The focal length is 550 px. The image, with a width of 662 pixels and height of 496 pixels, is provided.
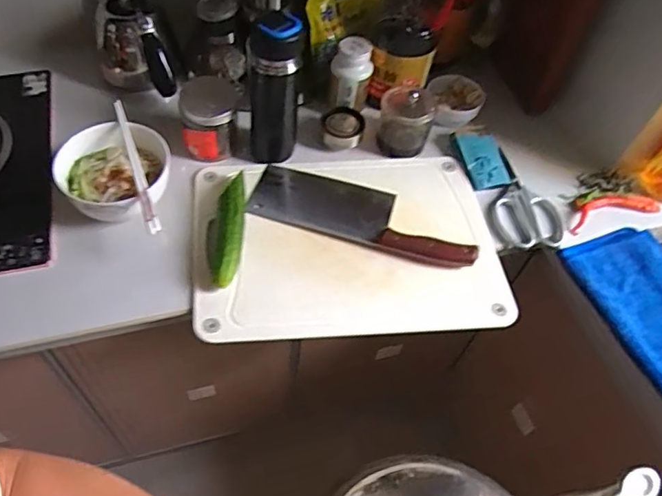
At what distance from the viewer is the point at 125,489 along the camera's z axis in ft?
1.120

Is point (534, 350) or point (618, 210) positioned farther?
point (534, 350)

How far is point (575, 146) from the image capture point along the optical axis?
930 mm

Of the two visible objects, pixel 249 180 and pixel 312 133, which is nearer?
pixel 249 180

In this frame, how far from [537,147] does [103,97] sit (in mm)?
727

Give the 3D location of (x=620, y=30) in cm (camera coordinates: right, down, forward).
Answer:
(41.2, -31.5, 84.2)

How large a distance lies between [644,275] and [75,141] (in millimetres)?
769

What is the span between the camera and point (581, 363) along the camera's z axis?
1106mm

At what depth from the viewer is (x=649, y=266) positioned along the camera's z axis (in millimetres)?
764

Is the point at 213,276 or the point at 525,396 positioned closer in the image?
the point at 213,276

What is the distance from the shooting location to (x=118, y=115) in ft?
2.421

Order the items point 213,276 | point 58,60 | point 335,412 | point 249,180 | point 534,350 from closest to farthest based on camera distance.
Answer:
point 213,276 → point 249,180 → point 58,60 → point 534,350 → point 335,412

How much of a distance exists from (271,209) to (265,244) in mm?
56

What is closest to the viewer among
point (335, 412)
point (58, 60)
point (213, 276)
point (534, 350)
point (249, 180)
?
point (213, 276)

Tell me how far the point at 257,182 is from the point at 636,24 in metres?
0.582

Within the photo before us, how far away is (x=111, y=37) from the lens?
0.847 metres

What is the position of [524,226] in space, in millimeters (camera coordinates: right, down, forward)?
(265, -31, 799)

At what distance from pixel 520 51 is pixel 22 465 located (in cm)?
90.2

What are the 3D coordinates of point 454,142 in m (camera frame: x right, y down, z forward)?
(0.186, -0.163, 0.872)

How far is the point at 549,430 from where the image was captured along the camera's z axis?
1116 millimetres

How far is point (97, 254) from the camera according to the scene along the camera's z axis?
69.1 centimetres

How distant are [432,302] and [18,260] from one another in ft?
1.733

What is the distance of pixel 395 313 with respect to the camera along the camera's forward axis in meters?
0.679
